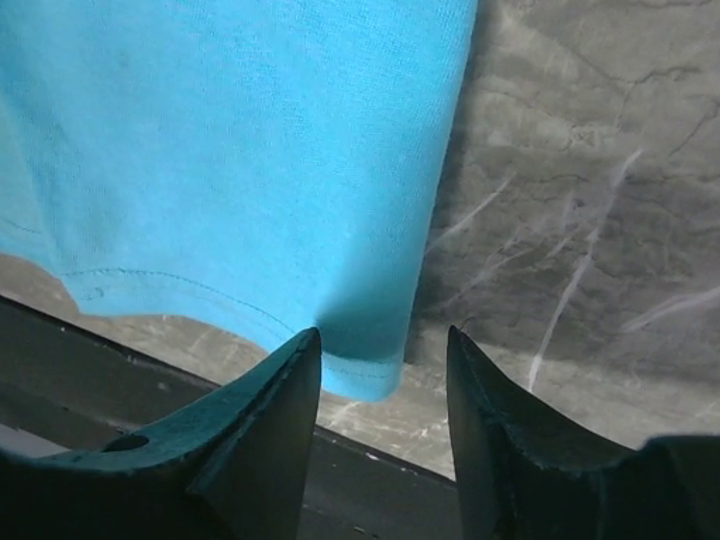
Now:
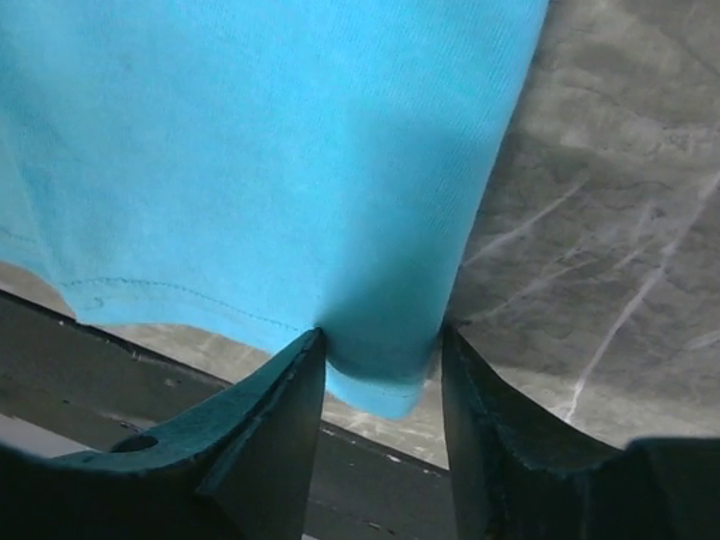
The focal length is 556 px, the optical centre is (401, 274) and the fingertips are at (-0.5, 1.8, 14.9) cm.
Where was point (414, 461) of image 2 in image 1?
[392, 459]
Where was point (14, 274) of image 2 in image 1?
[21, 280]
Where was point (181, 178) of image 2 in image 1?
[172, 167]
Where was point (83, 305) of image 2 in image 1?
[85, 295]
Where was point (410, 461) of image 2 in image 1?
[388, 459]
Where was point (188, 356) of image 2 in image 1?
[178, 358]
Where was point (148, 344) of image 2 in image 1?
[142, 348]
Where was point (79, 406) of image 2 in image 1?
[78, 413]
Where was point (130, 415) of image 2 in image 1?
[125, 420]
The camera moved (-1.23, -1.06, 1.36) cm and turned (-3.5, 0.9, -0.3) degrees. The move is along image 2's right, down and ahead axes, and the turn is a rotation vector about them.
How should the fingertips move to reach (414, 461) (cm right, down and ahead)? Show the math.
Match in image 1: (392, 459)
Lens distortion: small
Without the rotation = (392, 459) rotated by (3.5, -0.9, 0.3) degrees = (383, 422)
Shift in y = 422 − 461 = -39 px
Pixels from centre = 422 − 274 = 148 px
Depth = (focal length × move down − pixels from centre × move ahead) ÷ shift = (556 × (-1.06) − 148 × 1.36) ÷ (-39) = (-589.36 − 201.28) ÷ (-39) = -790.64 ÷ (-39) = 20.3 cm
Right of the camera = (x − centre x) × depth ÷ focal length = (414 − 401) × 20.3 ÷ 556 = 0.5 cm
Down from the camera = (y − centre y) × depth ÷ focal length = (461 − 274) × 20.3 ÷ 556 = 6.8 cm
From the fingertips = (right, down, depth) − fingertips = (0.5, 6.8, 20.3) − (-0.5, 1.8, 14.9) = (1.0, 5.0, 5.4) cm
Is that point where the fingertips would close? no
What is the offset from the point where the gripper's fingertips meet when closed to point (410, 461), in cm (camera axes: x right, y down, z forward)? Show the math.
Match in image 1: (388, 459)
Lens distortion: small
Without the rotation = (388, 459) rotated by (3.5, -0.9, 0.3) degrees = (379, 422)
Shift in y = 422 − 461 = -39 px
Pixels from centre = 422 − 274 = 148 px
Depth = (focal length × move down − pixels from centre × move ahead) ÷ shift = (556 × (-1.06) − 148 × 1.36) ÷ (-39) = (-589.36 − 201.28) ÷ (-39) = -790.64 ÷ (-39) = 20.3 cm
Right of the camera = (x − centre x) × depth ÷ focal length = (410 − 401) × 20.3 ÷ 556 = 0.3 cm
Down from the camera = (y − centre y) × depth ÷ focal length = (461 − 274) × 20.3 ÷ 556 = 6.8 cm
From the fingertips = (right, down, depth) − fingertips = (0.3, 6.8, 20.3) − (-0.5, 1.8, 14.9) = (0.8, 5.0, 5.4) cm
Is that point where the fingertips would close? no
